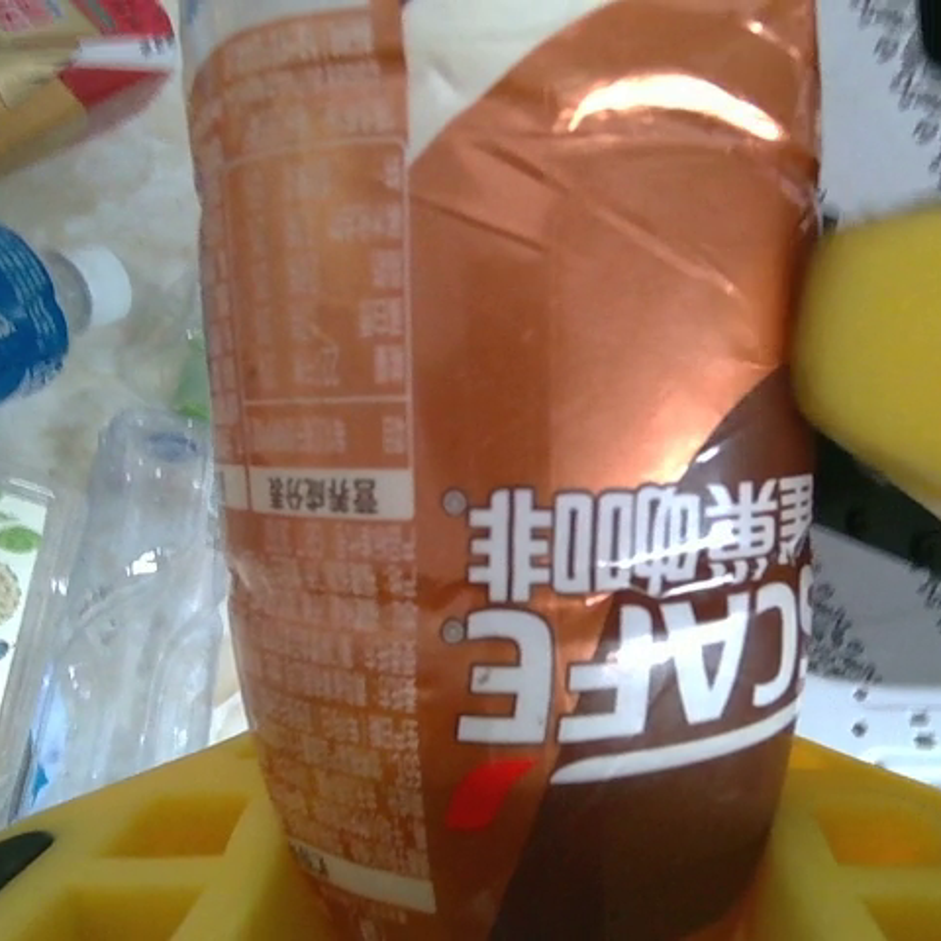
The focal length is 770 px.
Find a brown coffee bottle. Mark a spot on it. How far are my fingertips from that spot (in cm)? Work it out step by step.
Where the fingertips would meet: pixel (532, 758), depth ≈ 9.4 cm
Brown coffee bottle: pixel (498, 395), depth ≈ 5.6 cm
Forward = object depth - fingertip depth = 5.6 - 9.4 = -3.8 cm
Right of the fingertips ≈ -0.3 cm
Down from the fingertips ≈ -4.0 cm
Distance = √(forward² + right² + down²) = √((-3.8)² + (-0.3)² + (-4.0)²) = 5.5 cm
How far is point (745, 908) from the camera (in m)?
0.069
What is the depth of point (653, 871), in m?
0.062
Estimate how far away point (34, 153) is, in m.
0.306
